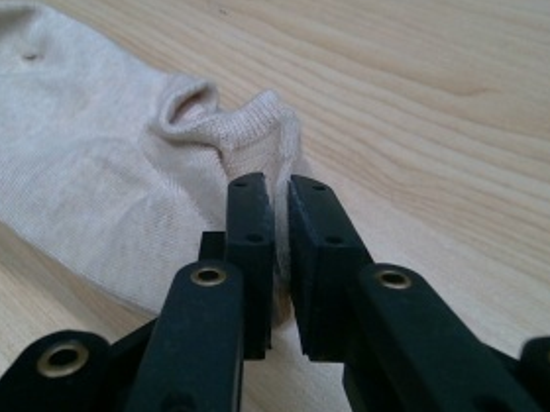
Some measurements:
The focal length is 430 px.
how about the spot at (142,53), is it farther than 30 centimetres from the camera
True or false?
false
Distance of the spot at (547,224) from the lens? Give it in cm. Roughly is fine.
15
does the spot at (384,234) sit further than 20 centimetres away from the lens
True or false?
false
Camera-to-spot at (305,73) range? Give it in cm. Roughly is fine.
19
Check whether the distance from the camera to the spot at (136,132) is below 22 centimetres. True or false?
true
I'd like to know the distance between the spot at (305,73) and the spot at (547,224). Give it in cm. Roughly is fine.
11
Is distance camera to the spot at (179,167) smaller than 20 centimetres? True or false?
true
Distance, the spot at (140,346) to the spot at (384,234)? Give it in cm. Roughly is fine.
10
